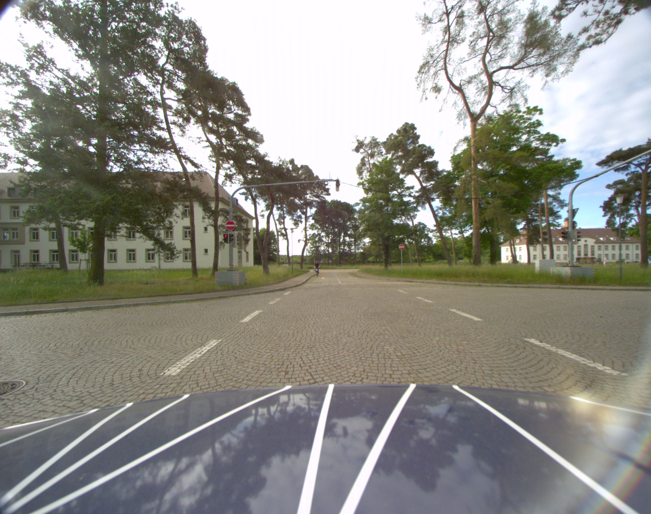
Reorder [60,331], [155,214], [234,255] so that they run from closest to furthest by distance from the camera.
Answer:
[60,331] → [155,214] → [234,255]

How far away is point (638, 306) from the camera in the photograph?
27.4 feet

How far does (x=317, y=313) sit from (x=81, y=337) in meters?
5.86

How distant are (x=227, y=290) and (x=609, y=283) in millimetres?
22764

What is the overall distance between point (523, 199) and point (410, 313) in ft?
92.8

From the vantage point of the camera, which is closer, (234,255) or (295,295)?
(295,295)

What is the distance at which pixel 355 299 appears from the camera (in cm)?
1087

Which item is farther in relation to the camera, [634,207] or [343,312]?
[634,207]

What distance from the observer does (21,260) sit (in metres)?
39.6

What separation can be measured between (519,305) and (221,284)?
48.9ft

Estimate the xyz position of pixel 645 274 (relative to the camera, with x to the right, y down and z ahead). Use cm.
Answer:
(2001, 111, 1449)

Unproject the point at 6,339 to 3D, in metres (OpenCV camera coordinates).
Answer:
(-7.48, 1.93, 5.83)

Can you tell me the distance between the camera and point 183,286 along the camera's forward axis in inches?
623

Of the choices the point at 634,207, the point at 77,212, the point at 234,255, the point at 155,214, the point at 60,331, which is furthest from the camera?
the point at 234,255

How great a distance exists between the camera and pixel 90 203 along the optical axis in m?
10.3

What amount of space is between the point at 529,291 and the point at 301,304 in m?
12.8

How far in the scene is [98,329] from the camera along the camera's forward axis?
649cm

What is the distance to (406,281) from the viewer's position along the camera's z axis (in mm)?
20736

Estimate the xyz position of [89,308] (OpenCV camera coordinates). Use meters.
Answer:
(-9.19, 2.00, 9.63)

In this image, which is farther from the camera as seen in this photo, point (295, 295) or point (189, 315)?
point (295, 295)

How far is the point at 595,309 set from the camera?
26.1 feet

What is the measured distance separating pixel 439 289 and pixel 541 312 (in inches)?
291

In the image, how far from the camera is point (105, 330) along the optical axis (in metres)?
6.40
